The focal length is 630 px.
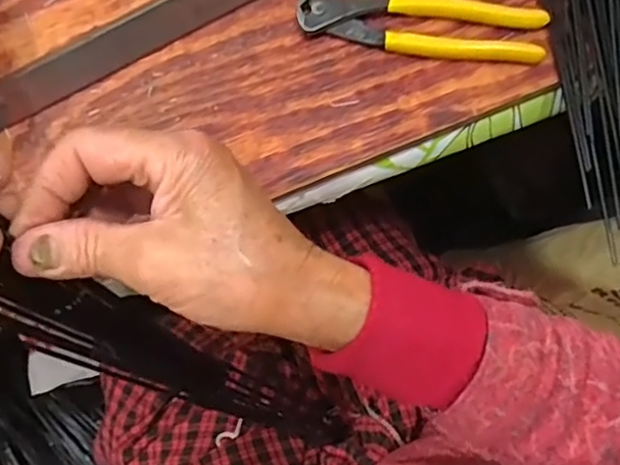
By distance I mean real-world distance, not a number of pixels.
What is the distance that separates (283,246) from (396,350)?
0.208 feet

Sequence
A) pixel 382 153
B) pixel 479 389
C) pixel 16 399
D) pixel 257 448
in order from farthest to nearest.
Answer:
pixel 16 399 > pixel 257 448 > pixel 382 153 > pixel 479 389

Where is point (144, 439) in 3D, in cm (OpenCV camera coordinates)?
(-14.9, 18.7, 56.9)

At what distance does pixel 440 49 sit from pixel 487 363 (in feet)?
0.792

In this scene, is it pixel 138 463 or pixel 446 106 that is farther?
pixel 138 463

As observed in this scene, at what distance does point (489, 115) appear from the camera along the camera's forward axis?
1.427 ft

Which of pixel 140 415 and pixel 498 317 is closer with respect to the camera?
pixel 498 317

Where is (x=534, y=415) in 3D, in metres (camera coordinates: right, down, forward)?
(0.101, 0.082, 0.278)

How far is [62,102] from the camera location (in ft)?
1.449

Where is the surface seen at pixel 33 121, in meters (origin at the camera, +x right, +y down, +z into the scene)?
(-0.187, -0.075, 0.439)

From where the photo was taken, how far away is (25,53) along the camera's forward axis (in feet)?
1.476

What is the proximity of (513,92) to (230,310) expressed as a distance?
11.10 inches

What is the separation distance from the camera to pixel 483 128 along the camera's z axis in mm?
447

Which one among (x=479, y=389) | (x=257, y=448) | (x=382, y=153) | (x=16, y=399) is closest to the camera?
(x=479, y=389)

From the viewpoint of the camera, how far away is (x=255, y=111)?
0.432 meters

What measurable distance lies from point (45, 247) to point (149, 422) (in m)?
0.365

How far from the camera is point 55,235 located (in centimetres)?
25.4

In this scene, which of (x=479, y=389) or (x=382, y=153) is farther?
(x=382, y=153)

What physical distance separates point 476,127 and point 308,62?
0.126 m

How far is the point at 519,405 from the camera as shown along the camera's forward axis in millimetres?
274

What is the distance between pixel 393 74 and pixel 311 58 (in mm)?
58

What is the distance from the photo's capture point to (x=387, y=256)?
0.613m

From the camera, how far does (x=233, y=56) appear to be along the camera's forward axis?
1.451 ft
